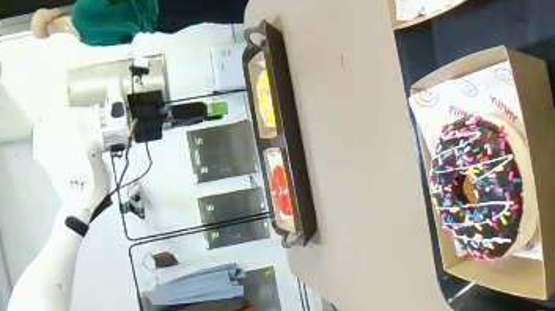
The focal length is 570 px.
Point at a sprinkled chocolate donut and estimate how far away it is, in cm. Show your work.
Position in the image: (477, 187)
Endpoints: (477, 118), (477, 258)
Span in the image = 258 - 118 = 140 px
Real span ~ 9.0 cm
Distance from the camera = focal length * real span / span in the image = 570 * 9.0 / 140 = 36.6 cm
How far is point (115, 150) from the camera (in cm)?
94.9
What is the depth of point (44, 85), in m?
4.273
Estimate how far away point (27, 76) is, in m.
4.242
